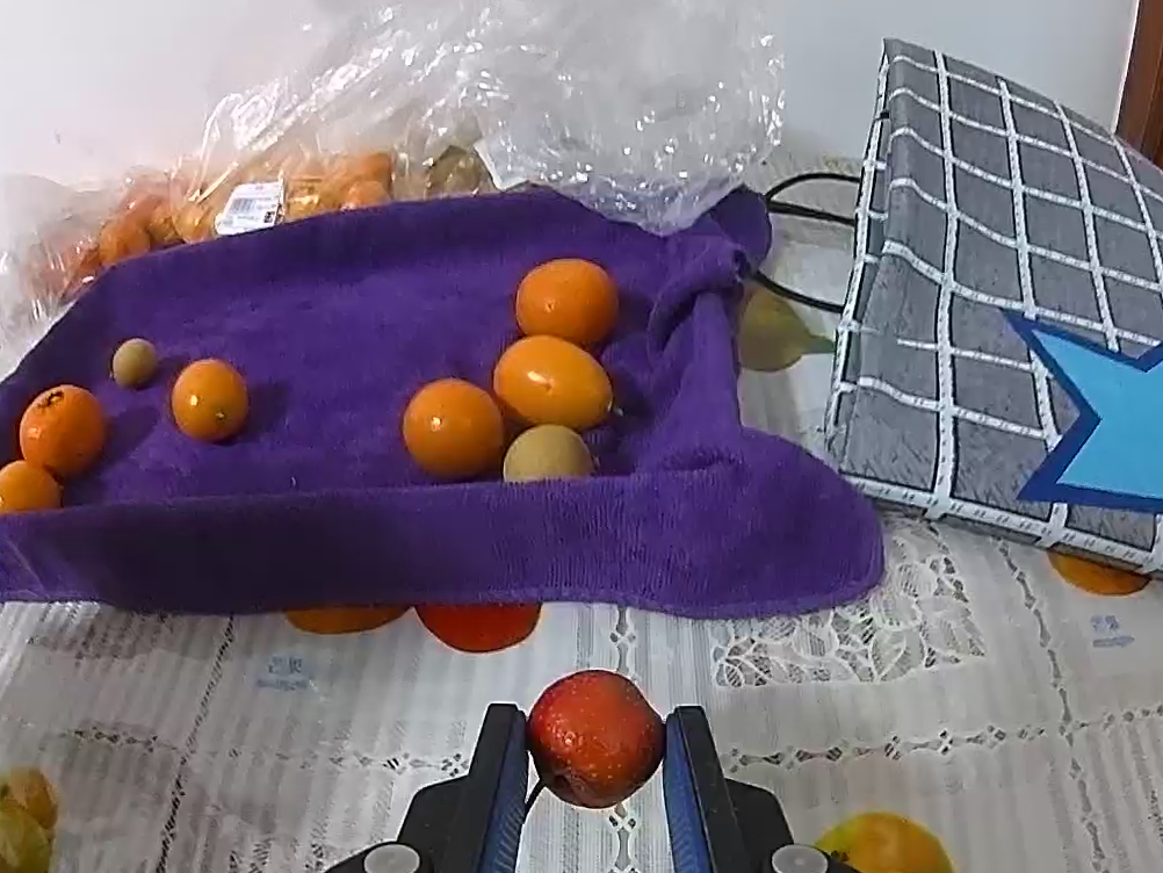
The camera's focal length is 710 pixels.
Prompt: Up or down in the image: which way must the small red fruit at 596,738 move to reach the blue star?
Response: up

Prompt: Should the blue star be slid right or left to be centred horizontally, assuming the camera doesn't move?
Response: left

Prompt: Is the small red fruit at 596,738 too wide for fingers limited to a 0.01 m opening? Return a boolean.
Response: True

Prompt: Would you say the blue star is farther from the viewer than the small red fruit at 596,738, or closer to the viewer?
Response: farther

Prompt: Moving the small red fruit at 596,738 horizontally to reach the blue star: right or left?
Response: right

